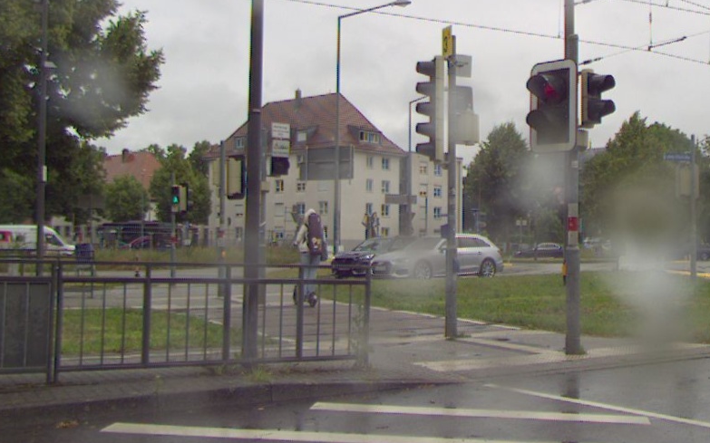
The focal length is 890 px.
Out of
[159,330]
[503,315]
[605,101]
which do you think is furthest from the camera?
[503,315]

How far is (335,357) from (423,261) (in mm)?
17376

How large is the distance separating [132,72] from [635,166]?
52749 mm

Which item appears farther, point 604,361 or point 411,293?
point 411,293

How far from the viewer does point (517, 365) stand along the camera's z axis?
8.60 metres

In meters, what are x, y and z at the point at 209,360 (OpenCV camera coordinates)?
(-1.24, 1.17, 7.92)

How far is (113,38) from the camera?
99.8 feet

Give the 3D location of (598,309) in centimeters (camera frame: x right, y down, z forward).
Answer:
(386, 134, 1385)

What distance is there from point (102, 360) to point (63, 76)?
75.6 ft

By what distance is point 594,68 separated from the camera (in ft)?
32.0

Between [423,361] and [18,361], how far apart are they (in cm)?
374

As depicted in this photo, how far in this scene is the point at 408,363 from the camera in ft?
28.5

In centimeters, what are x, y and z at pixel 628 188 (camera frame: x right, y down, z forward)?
(2302, -259, 7309)

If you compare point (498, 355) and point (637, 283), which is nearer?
point (498, 355)

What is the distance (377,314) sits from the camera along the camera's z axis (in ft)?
47.1

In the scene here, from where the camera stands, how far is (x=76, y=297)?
17634 millimetres

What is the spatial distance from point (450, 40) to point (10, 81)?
19.4 m

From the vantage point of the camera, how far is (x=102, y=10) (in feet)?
101

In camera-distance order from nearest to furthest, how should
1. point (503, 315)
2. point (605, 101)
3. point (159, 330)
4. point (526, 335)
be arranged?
point (605, 101) → point (526, 335) → point (159, 330) → point (503, 315)

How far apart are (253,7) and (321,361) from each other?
3201 mm

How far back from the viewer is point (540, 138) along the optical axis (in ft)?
32.5

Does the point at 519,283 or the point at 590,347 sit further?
the point at 519,283

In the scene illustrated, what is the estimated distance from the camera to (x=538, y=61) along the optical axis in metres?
9.92
